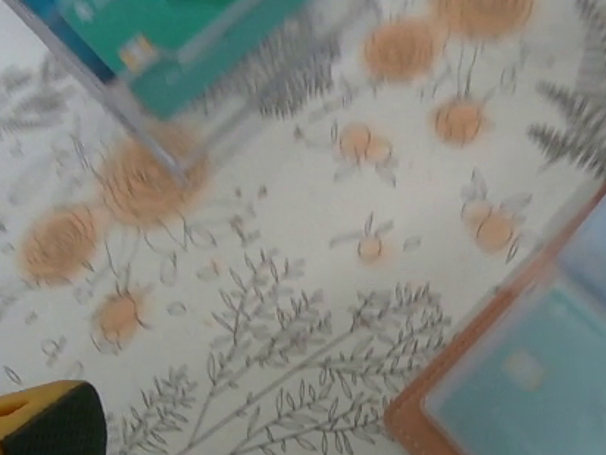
<question>What's the left-right separation from the fingertips to the teal credit card near (183,0), in millimeters? Positive means right.</question>
<answer>-70</answer>
<question>What distance along the pointing axis separates the jaws from the teal credit card near (183,0), in millimeters?</question>
<answer>141</answer>
